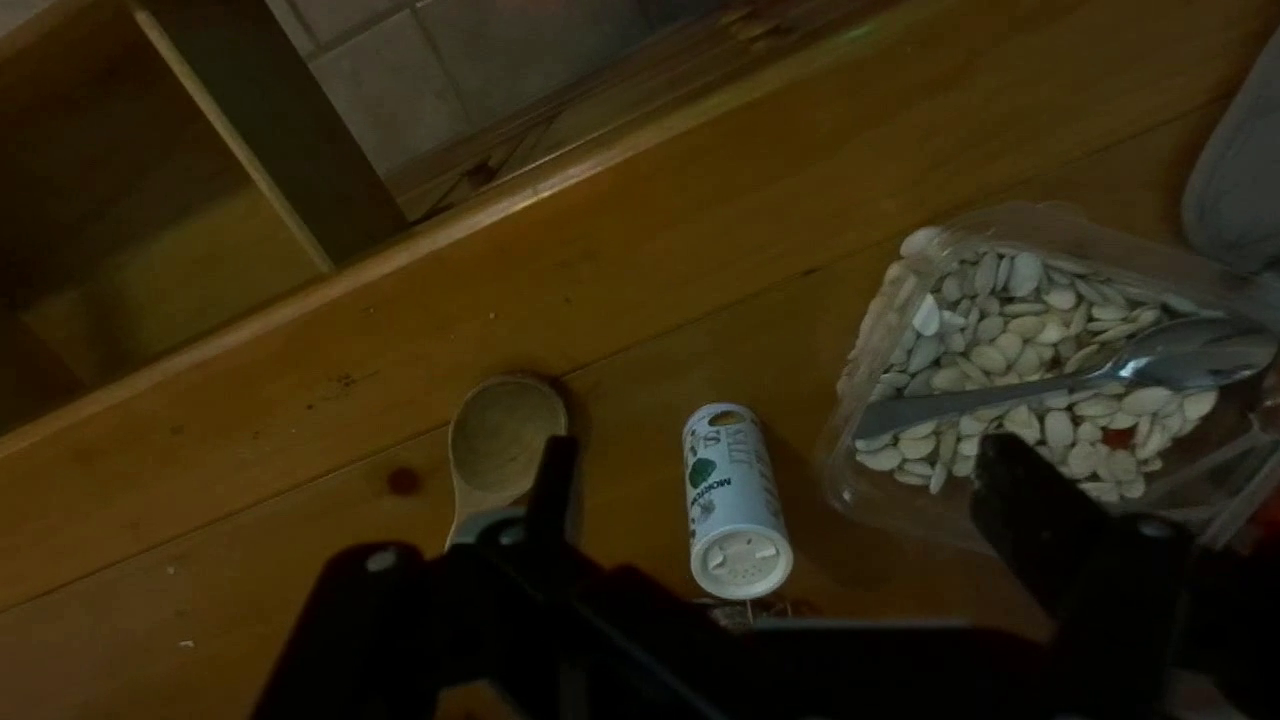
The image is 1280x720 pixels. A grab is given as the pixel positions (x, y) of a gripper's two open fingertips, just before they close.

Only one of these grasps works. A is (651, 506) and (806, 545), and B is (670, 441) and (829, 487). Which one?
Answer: A

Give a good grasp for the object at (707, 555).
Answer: [[664, 521], [807, 505]]

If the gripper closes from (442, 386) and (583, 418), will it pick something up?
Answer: Yes

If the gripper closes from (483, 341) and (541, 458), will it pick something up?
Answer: No

